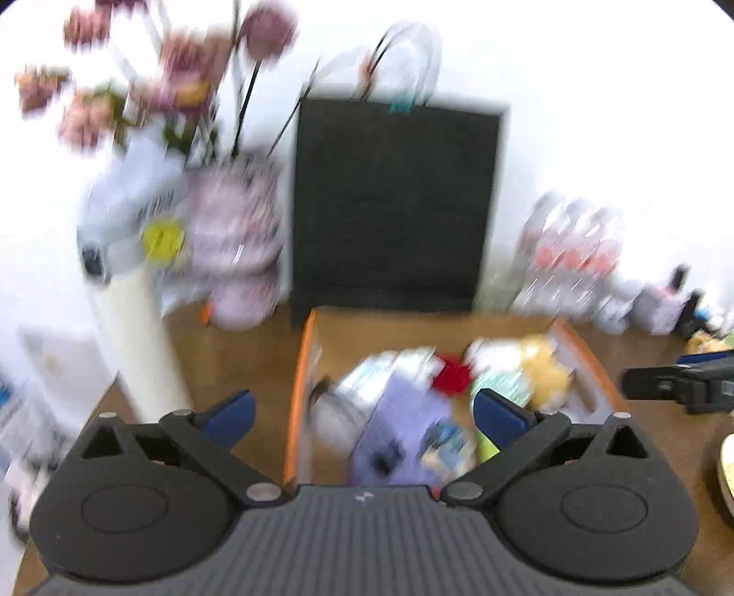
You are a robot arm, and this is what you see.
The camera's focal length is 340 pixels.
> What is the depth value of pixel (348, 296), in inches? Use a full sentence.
Pixel (348, 296) sits 18.2in from the camera.
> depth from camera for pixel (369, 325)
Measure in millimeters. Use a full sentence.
Measured from the camera, pixel (369, 325) is 411mm away.
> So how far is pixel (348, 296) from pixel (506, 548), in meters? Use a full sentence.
Taking depth into account, pixel (348, 296) and pixel (506, 548) are 0.427m apart.
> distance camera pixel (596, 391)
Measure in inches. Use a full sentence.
The estimated depth of pixel (596, 391) from the camera is 12.6in.
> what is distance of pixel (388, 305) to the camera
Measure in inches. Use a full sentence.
The camera is separated from pixel (388, 305) by 18.4in.
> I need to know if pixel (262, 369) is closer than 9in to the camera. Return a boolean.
false
